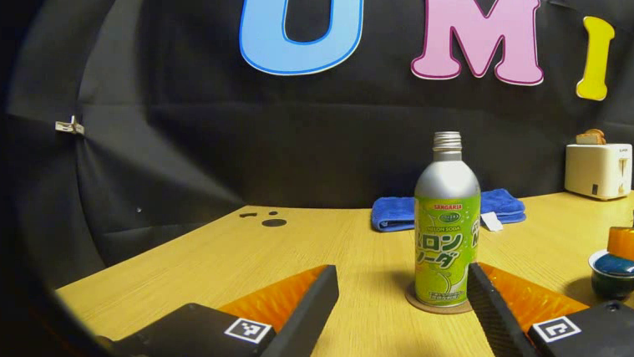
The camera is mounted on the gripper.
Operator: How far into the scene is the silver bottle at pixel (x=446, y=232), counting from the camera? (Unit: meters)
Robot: ~0.210m.
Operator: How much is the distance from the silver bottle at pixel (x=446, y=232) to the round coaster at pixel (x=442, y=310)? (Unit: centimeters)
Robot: ~10.5cm.
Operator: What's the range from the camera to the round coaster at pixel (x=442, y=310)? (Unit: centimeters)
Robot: ~22.4cm.
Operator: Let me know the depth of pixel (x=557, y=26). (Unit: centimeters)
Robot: ~37.0cm.
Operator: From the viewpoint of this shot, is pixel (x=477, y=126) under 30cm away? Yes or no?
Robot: No.
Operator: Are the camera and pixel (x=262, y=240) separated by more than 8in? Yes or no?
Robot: Yes.
